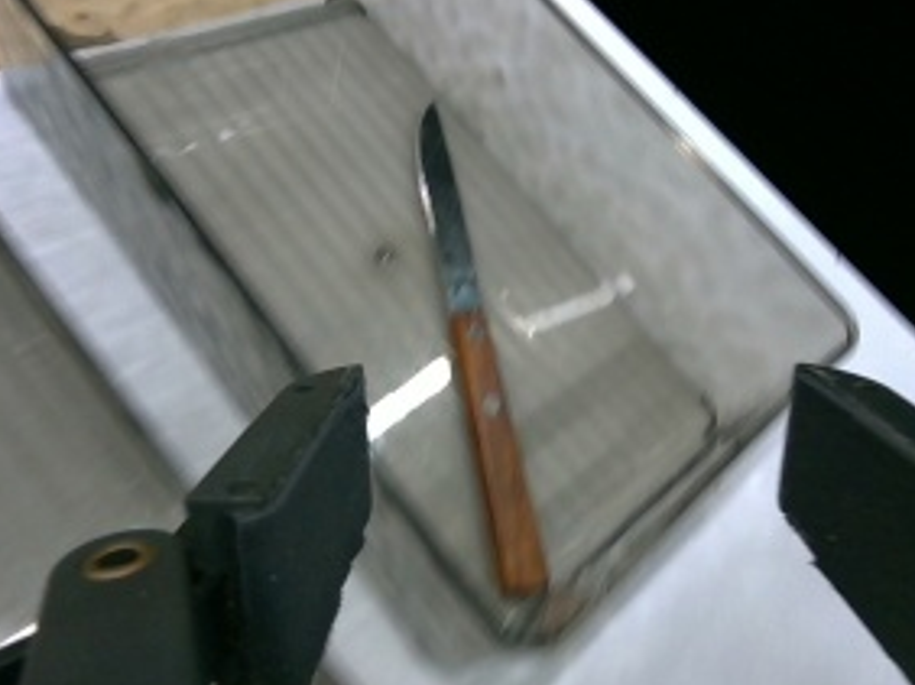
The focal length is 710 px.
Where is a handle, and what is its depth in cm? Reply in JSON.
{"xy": [520, 556], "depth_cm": 22.8}
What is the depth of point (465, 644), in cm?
17.6
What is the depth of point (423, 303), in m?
0.26
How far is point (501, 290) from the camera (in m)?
0.28
